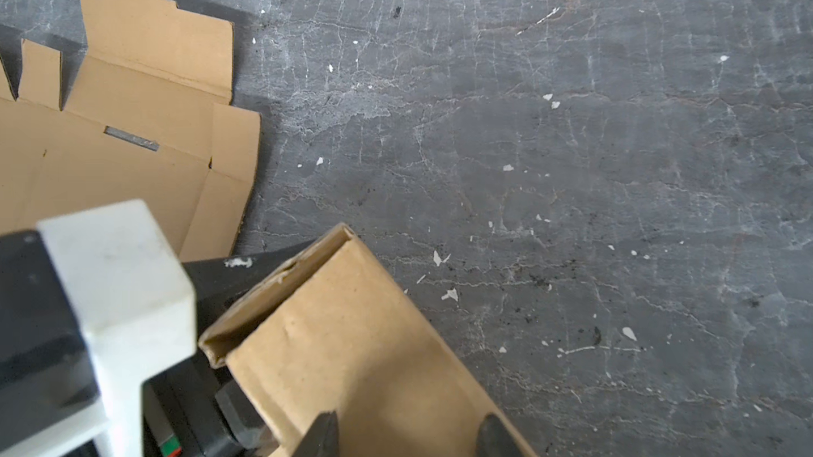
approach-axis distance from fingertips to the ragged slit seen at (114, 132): 0.260 m
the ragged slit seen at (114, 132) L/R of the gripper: left
